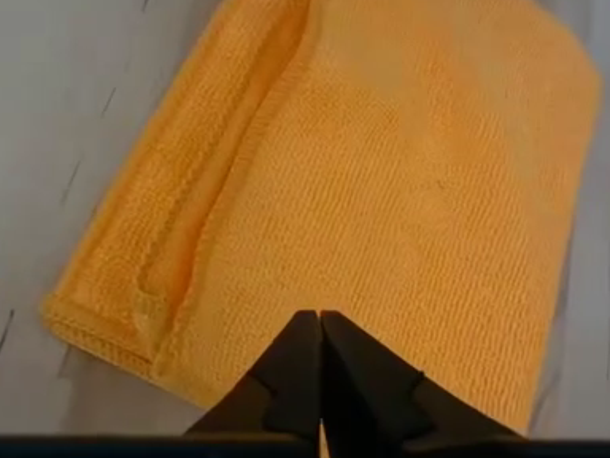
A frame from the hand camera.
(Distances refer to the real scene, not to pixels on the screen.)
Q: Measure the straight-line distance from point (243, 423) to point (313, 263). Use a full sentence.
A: From point (243, 423) to point (313, 263) it is 10 centimeters.
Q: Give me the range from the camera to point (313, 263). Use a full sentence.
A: The depth of point (313, 263) is 16 centimeters.
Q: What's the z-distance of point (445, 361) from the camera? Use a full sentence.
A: Along the camera's viewing axis, point (445, 361) is 18 centimeters out.
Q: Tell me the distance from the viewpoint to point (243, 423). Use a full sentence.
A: The image puts point (243, 423) at a depth of 6 centimeters.
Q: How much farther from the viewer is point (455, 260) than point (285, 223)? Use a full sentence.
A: The offset in depth of point (455, 260) relative to point (285, 223) is 3 centimeters.
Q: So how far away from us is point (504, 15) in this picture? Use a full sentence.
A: Seen from the camera, point (504, 15) lies at a depth of 22 centimeters.
